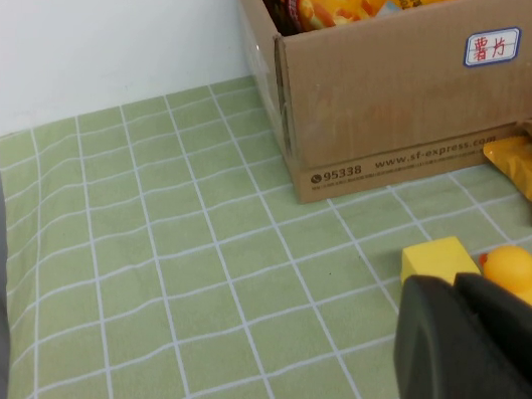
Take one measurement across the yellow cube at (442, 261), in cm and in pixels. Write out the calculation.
Physical size ≈ 4.6 cm
Edges: (400, 272), (469, 255)
Apparent size = √((469 − 400)² + (272 − 255)²) = 71 px
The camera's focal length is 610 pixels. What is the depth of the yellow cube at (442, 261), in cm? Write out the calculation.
Depth = focal length × physical size / apparent size = 610 × 4.6 / 71 = 39.5 cm
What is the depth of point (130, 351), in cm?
43.0
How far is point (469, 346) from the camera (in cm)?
8.4
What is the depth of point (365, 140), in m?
0.474
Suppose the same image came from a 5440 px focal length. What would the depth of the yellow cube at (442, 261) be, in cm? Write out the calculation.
Depth = focal length × physical size / apparent size = 5440 × 4.6 / 71 = 352.5 cm
